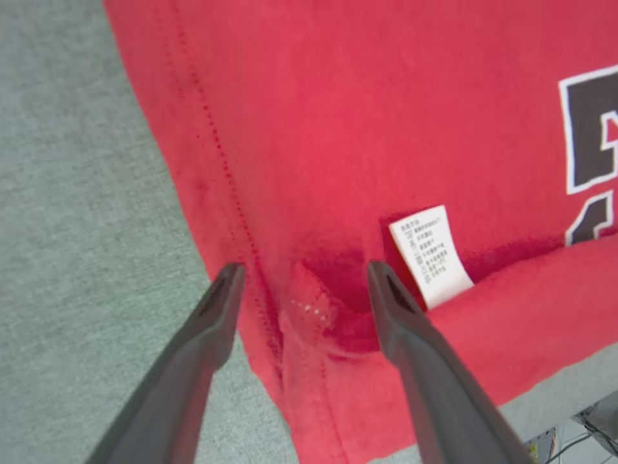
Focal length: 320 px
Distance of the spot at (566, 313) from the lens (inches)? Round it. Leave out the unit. 5
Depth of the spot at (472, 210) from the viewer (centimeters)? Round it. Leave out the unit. 12
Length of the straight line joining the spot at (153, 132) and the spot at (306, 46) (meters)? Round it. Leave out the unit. 0.05
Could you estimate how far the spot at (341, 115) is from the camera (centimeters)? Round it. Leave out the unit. 10
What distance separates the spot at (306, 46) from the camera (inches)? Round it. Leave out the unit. 4
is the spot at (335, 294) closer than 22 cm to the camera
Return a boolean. true
